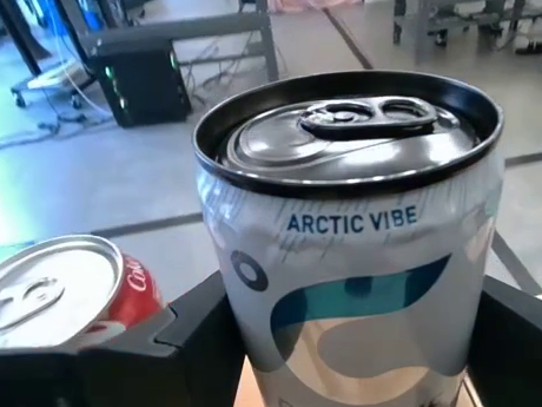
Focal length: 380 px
(1) Give me the range from the camera to the silver canned beverage at x=349, y=184. Report lengths in inches.
Solution: 2
(2) What left-right shift would put the TCP in line with the red can at x=70, y=293? Report lengths in inches. Positive means left.
Solution: 4
(3) Estimate how far from the lens the red can at x=70, y=293 is. Report lengths in inches.
Solution: 5
